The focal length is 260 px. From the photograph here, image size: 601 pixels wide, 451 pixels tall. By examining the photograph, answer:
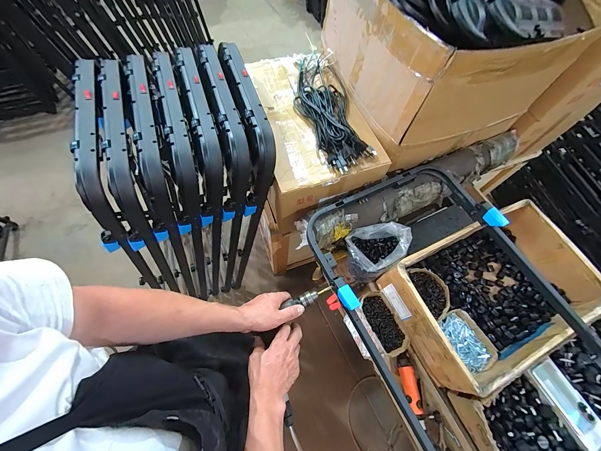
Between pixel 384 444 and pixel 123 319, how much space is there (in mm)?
1271

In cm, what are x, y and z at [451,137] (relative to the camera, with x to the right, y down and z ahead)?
(46.7, -27.0, 81.2)

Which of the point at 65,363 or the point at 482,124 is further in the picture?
the point at 482,124

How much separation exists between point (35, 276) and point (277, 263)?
1.001m

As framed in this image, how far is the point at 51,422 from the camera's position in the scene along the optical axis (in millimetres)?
215

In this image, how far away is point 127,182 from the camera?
0.598 meters

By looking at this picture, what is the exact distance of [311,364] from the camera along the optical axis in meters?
1.364

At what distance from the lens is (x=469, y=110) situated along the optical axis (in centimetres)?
70.6

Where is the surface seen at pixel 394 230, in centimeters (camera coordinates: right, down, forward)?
(28.4, 1.5, 79.0)

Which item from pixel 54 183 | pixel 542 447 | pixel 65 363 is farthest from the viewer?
pixel 54 183

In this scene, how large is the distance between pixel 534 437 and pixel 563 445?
0.069 m

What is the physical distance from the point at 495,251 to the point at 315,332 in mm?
935

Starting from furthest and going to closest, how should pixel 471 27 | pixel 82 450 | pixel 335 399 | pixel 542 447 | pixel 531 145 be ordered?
1. pixel 335 399
2. pixel 531 145
3. pixel 542 447
4. pixel 471 27
5. pixel 82 450

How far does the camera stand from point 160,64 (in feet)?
2.318

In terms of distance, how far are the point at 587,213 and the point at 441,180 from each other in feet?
3.384

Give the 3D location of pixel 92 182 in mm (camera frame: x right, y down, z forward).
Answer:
(-468, -96, 590)

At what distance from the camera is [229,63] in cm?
73.4

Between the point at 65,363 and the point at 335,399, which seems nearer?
the point at 65,363

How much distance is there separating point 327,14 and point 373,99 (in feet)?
1.258

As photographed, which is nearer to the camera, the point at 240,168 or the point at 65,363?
the point at 65,363

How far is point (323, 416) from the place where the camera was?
121.7cm

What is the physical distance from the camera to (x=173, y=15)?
5.896 feet

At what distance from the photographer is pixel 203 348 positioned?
0.615 m
